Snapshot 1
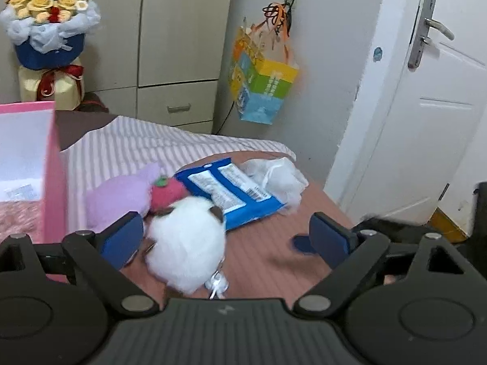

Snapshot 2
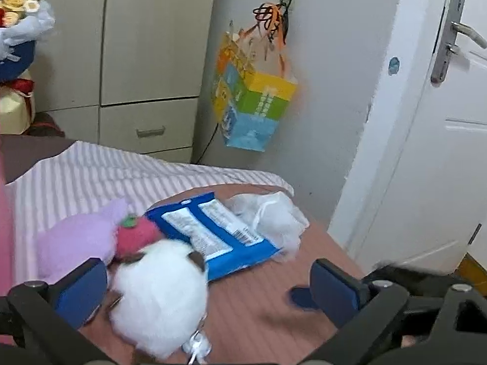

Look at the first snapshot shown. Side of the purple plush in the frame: left.
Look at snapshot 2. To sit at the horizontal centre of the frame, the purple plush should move right.
